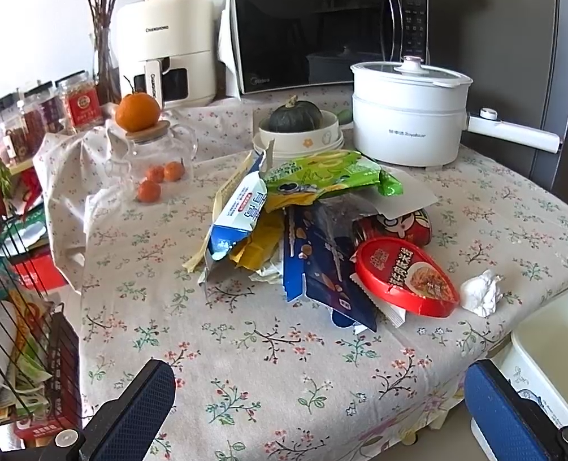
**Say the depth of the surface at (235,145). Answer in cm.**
I'd say 80.9 cm.

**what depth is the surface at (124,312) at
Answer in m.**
Close to 0.383 m.

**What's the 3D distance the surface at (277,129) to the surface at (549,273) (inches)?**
About 20.6 in, straight-line.

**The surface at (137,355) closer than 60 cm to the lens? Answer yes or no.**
yes

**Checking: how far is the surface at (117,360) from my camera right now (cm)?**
It's roughly 32.0 cm from the lens.

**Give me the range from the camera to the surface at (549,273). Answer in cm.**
Its depth is about 35.6 cm.

